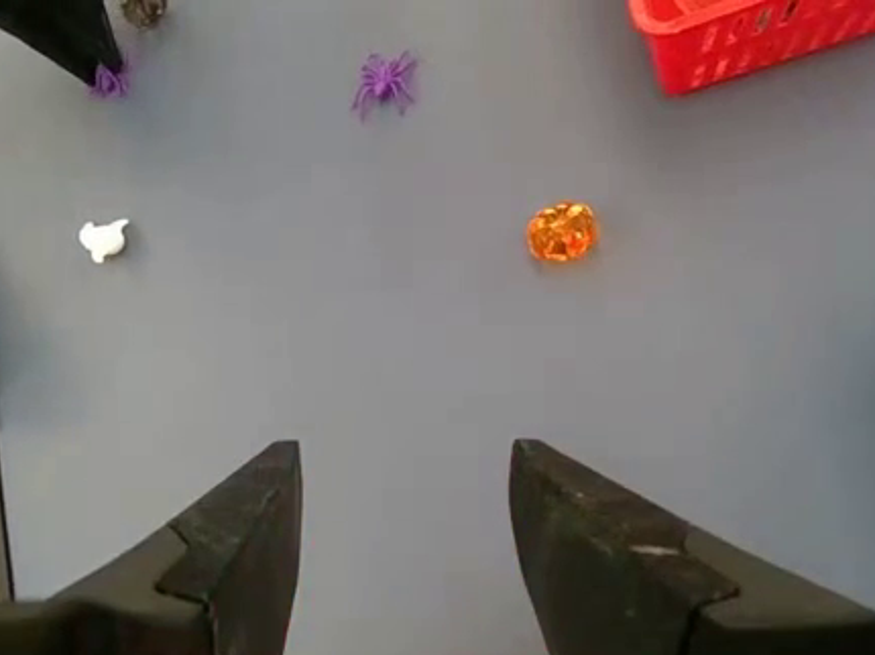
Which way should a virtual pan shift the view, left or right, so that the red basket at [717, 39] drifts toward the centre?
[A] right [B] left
A

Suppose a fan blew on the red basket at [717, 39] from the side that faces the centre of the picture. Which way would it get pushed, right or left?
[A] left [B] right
B

